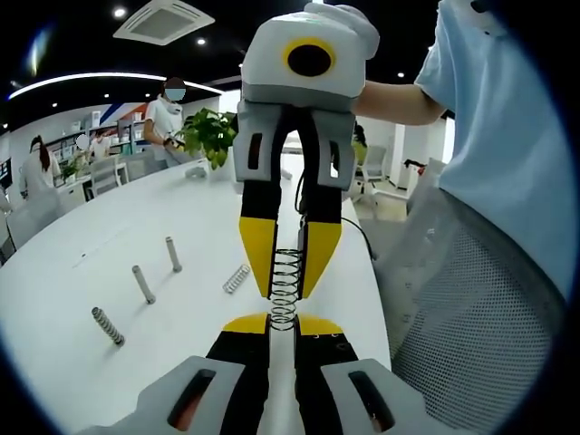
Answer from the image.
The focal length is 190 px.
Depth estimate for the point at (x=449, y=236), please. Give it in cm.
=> The point at (x=449, y=236) sits about 18.3 cm away.
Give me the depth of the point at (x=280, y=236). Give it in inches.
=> Close to 15.0 in.
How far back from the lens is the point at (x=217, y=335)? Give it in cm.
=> Maybe 17.7 cm.
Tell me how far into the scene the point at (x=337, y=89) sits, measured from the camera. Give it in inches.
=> It's about 3.7 in away.
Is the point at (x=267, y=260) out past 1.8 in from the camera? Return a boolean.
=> True
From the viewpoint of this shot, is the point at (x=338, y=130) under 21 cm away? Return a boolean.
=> True
